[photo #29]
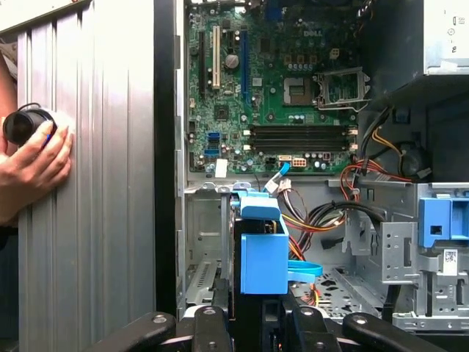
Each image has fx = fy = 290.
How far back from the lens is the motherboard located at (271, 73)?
41.8 centimeters
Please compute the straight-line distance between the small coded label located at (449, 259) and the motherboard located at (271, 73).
31.0 centimeters
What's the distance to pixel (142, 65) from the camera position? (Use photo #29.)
44.1 centimeters
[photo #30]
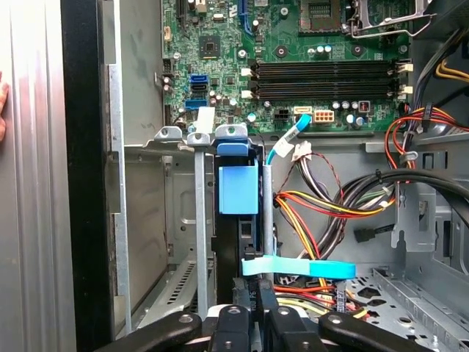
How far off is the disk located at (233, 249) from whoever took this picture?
16.3 centimeters
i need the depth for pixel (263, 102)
29.1 centimeters
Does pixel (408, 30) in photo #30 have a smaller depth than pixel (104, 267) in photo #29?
yes
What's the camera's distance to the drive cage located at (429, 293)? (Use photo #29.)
27.5 centimeters
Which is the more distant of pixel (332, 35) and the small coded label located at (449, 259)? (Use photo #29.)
pixel (332, 35)
